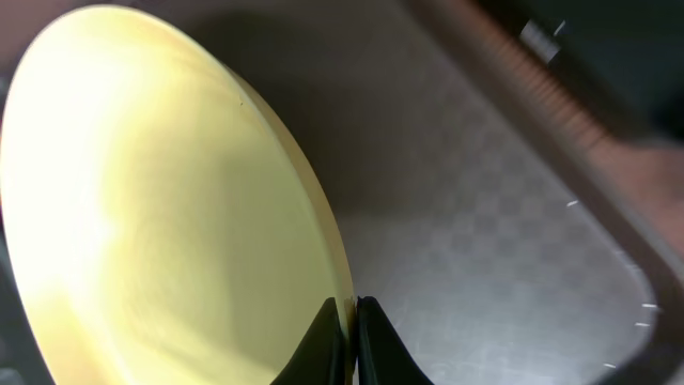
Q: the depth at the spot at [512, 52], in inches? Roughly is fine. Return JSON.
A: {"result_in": 8}
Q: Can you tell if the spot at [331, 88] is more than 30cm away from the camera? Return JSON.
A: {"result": false}
